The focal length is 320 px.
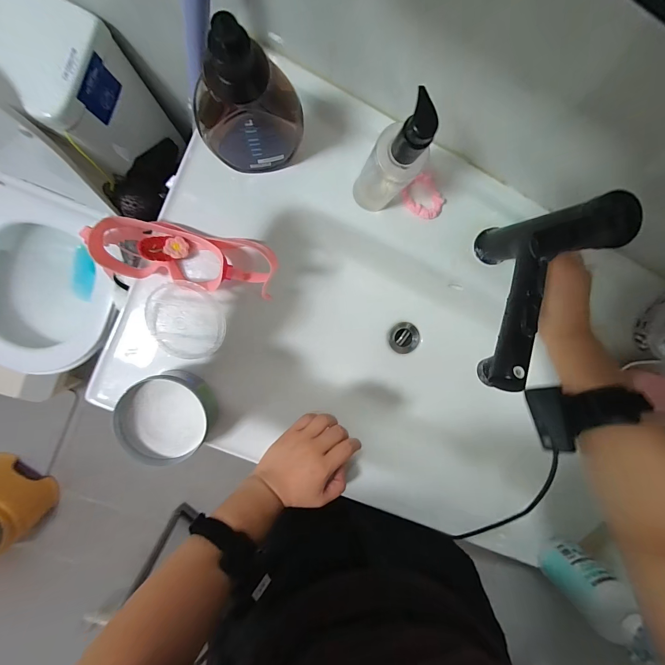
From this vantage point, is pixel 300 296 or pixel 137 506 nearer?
pixel 300 296

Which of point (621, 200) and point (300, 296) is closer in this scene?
point (621, 200)

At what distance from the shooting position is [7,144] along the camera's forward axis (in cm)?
67.5

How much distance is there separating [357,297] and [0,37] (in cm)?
62.9

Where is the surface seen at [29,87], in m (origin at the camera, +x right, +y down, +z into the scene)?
(-0.428, -0.346, 0.447)

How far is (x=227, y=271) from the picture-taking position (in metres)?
0.385

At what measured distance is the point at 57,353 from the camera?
3.102ft

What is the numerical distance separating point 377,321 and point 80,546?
4.650ft

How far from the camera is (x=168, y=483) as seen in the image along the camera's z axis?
1269 millimetres

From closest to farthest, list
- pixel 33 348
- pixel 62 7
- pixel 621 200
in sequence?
1. pixel 621 200
2. pixel 62 7
3. pixel 33 348

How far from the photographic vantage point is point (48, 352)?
0.931 meters

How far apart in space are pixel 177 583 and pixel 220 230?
1.323 ft

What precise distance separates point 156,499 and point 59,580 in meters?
0.360

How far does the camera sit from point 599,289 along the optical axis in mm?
480

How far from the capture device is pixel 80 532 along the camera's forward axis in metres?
1.185

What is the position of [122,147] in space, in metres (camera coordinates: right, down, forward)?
(-0.438, -0.386, 0.660)

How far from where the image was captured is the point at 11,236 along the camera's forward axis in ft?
2.764

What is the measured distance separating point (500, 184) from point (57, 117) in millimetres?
638

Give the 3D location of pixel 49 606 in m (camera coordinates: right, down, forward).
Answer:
(-0.973, 0.939, 1.086)

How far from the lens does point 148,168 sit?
66.7cm

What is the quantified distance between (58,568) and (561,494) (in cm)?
157.6

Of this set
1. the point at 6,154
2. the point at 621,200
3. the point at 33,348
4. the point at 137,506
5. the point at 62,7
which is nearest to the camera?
the point at 621,200

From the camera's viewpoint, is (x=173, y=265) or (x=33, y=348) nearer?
(x=173, y=265)
